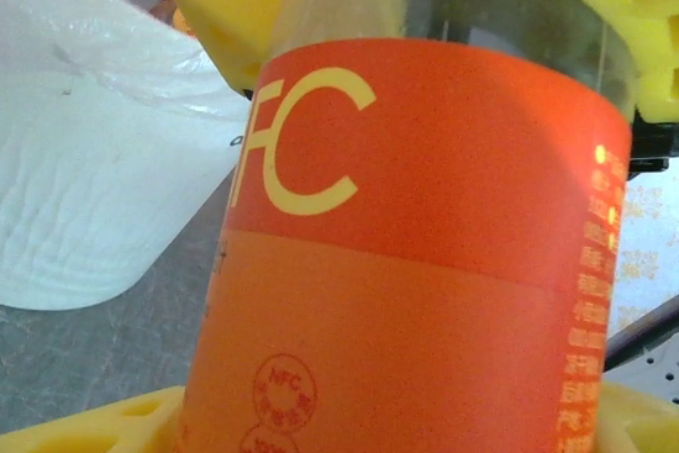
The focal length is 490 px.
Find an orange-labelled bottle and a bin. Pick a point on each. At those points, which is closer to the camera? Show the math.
Orange-labelled bottle: at (408, 289), depth ≈ 5.3 cm
Bin: at (75, 189), depth ≈ 29.4 cm
Compare the depths: 5.3 < 29.4
Answer: orange-labelled bottle
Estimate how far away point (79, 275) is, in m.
0.368
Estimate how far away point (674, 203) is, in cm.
62.9
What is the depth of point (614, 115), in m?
0.062
